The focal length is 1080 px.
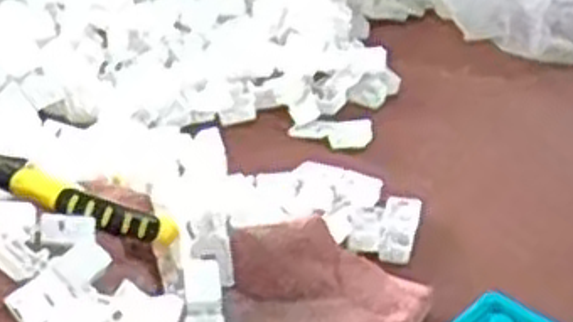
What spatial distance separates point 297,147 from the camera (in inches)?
28.49

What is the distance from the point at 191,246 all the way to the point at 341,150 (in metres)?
0.187

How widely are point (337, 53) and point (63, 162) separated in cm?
27.1

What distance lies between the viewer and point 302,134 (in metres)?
0.738

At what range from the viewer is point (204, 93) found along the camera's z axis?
2.494 ft

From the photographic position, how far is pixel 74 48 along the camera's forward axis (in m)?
0.790

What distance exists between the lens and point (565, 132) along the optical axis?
782 millimetres

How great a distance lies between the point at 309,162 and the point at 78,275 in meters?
0.225

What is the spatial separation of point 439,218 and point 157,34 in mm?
296

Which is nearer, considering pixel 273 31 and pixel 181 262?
pixel 181 262

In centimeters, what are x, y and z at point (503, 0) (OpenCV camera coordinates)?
(16.1, -11.9, 81.8)

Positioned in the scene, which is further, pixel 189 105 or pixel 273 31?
pixel 273 31

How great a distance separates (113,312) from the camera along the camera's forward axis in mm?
497

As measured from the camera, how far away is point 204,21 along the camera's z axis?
86.2cm

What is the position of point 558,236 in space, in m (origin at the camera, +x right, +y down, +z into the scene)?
(0.161, 0.045, 0.649)

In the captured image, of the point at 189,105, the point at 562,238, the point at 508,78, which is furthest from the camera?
the point at 508,78

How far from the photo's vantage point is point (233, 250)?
0.568 m

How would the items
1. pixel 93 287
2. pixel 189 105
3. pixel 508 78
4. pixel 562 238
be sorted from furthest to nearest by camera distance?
pixel 508 78 > pixel 189 105 > pixel 562 238 > pixel 93 287

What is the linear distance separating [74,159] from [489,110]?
0.326m

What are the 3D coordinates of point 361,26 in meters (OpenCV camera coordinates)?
(0.061, -0.109, 0.885)

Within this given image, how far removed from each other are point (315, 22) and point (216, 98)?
122 millimetres

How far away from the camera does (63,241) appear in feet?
1.720

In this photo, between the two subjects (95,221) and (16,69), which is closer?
(95,221)
